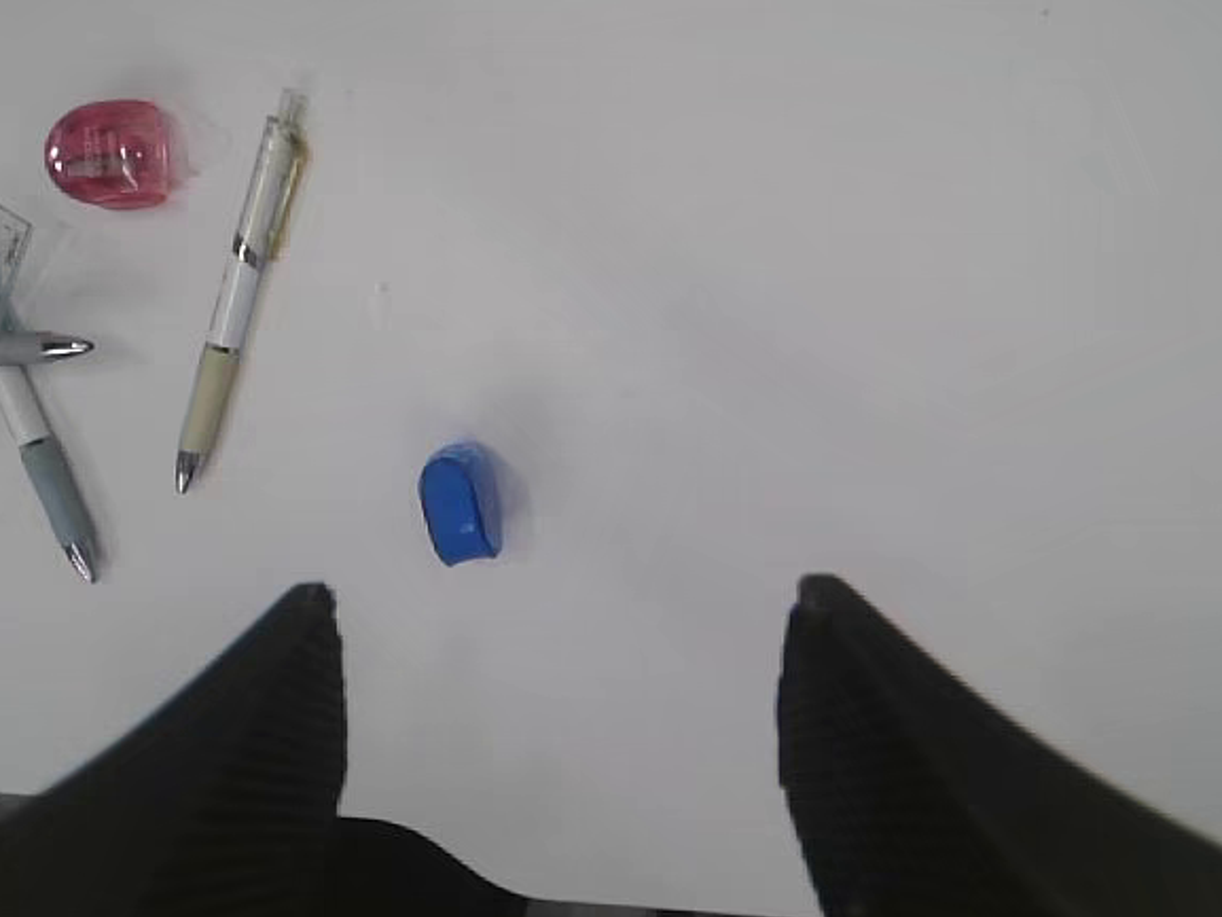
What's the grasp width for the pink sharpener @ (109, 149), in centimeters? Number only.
4.2
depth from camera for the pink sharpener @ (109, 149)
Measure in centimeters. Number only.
36.7
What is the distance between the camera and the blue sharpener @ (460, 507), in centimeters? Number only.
33.4
